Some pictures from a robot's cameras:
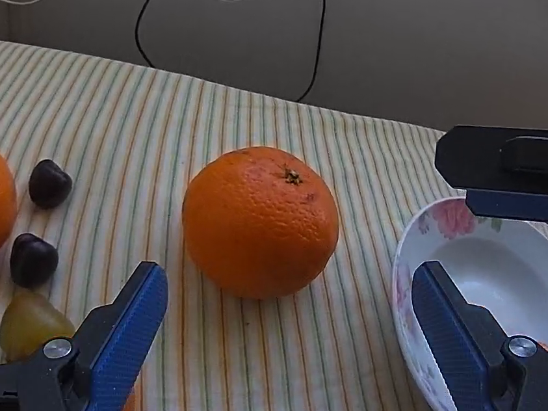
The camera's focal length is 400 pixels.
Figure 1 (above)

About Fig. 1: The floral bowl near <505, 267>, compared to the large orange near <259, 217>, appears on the right side in the image.
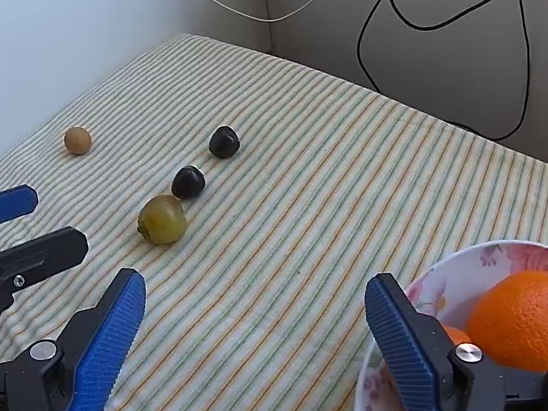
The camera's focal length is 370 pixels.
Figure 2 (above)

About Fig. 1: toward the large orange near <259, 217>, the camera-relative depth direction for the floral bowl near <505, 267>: closer
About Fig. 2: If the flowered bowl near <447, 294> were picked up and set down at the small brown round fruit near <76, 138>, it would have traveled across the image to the left.
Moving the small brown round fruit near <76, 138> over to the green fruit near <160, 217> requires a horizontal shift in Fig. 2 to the right.
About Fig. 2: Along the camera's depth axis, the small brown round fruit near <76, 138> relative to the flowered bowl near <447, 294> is farther.
